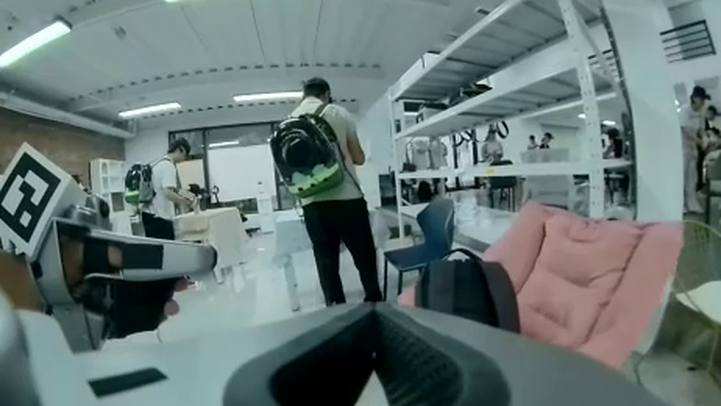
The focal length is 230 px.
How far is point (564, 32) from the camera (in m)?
1.121
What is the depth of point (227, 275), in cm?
241.9
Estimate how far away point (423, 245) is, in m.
1.834
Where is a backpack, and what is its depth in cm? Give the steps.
Location: (305, 146)
Opposite edges: (295, 116), (318, 192)
Size in the image = √((318 − 295)² + (192 − 116)²) = 79 px
True size ≈ 39.5 cm
Distance from the camera = focal length × true size ÷ size in the image = 230 × 39.5 ÷ 79 = 115.0 cm
